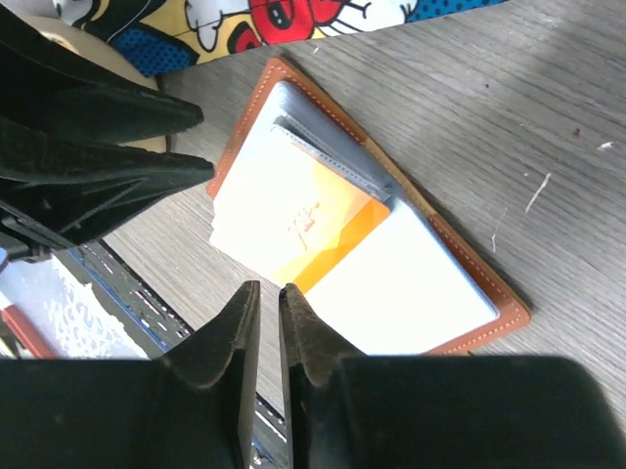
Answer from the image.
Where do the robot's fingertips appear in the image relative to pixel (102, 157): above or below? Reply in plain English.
In the image, the robot's fingertips are below pixel (102, 157).
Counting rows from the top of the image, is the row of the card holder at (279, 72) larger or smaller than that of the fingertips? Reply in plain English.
The row number is smaller for the card holder at (279, 72).
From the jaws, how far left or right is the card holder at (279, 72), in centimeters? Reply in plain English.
With respect to the gripper tips, the lateral displacement of the card holder is 0.5 cm right.
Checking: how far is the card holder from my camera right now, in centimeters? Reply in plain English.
The camera sees the card holder at a depth of 19.1 cm.
